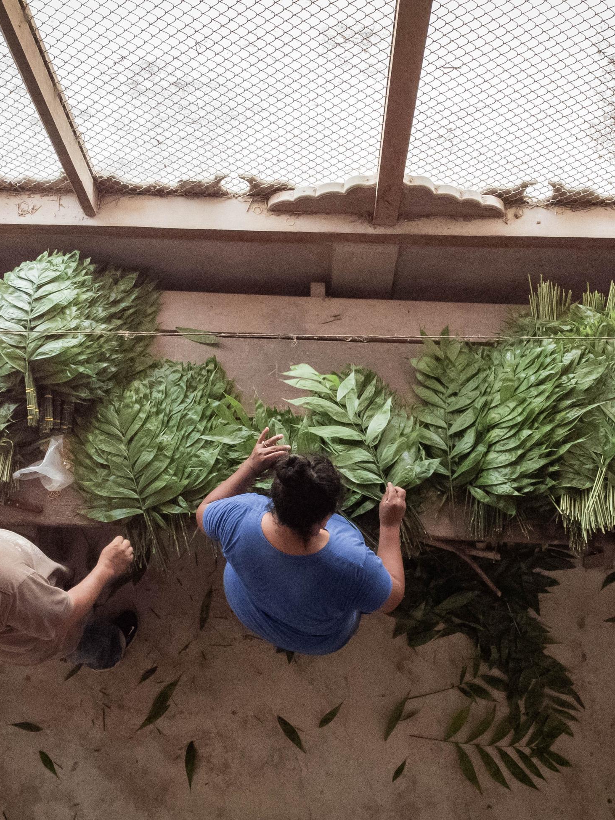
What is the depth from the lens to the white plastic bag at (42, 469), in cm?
216.4
